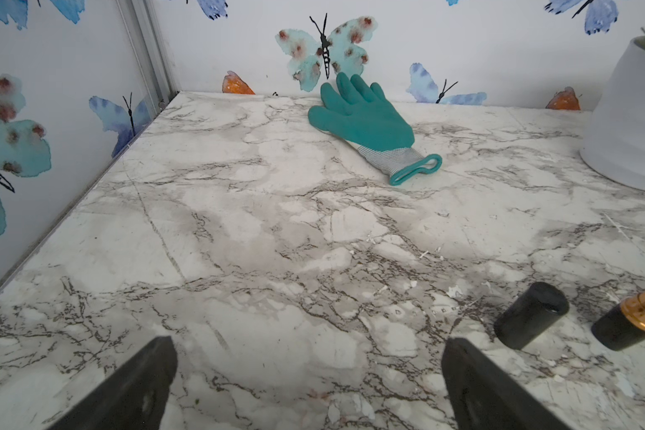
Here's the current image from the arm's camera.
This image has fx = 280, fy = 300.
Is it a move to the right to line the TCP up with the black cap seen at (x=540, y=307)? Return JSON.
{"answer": true}
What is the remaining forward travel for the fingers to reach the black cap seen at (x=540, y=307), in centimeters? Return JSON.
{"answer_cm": 4.9}
